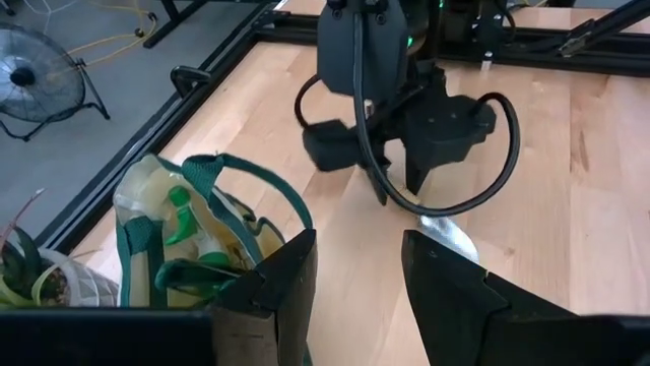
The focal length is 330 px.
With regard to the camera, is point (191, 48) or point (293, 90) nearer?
point (293, 90)

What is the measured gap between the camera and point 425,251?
0.286 ft

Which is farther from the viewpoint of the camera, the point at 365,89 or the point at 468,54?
the point at 468,54

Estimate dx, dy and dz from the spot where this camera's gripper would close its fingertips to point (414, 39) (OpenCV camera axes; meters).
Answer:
(0.046, -0.113, 0.100)

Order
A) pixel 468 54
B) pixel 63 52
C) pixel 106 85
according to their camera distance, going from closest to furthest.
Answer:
pixel 468 54
pixel 63 52
pixel 106 85

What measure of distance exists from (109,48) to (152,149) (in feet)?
9.29

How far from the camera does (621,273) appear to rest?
0.975 ft

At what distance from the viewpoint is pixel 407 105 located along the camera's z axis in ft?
0.88

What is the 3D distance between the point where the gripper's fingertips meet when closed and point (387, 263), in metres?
0.24

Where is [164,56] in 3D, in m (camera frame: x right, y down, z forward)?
(-1.212, -0.959, 2.412)

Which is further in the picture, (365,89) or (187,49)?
(187,49)

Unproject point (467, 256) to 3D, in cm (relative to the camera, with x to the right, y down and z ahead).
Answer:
(13.7, 6.9, 32.1)

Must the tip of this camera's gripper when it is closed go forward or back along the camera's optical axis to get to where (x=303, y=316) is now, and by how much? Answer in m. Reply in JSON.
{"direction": "back", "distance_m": 0.029}

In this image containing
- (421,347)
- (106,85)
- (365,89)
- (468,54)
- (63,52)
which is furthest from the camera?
(106,85)

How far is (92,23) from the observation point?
2.94 m

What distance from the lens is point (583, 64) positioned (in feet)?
1.48

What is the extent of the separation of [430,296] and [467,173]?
1.102 ft

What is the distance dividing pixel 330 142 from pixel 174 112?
1.133 feet

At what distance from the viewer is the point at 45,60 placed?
1.83 metres

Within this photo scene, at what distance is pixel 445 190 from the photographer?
37.7cm

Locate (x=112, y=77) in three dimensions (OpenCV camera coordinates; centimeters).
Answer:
(-154.7, -77.7, 233.5)

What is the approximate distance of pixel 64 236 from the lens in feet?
1.31

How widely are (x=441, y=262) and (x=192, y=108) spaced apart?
1.746 ft

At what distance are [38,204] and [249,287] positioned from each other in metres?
2.17

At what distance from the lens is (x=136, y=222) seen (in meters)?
0.23

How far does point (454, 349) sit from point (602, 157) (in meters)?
0.42

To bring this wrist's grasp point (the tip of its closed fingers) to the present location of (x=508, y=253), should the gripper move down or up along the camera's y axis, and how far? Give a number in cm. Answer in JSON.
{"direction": "down", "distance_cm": 4.8}
